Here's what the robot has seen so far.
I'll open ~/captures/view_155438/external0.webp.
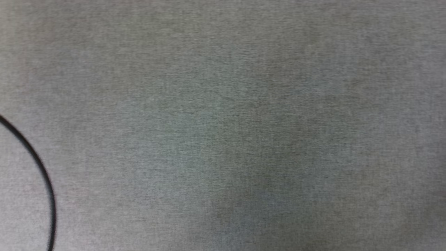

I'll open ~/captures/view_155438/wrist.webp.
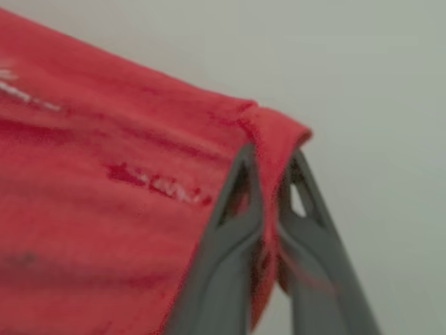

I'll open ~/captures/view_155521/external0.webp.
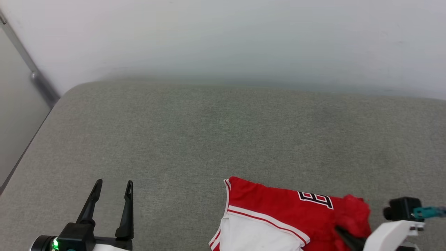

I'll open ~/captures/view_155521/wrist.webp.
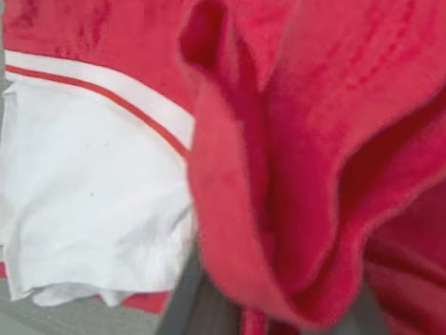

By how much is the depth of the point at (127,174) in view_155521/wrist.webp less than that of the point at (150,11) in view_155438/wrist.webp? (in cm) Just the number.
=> 3.5
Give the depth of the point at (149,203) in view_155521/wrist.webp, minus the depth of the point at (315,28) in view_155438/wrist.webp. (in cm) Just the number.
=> -3.4
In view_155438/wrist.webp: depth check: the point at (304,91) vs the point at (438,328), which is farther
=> point at (438,328)
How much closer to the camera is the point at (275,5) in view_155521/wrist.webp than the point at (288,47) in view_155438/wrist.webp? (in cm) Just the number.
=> 6.2
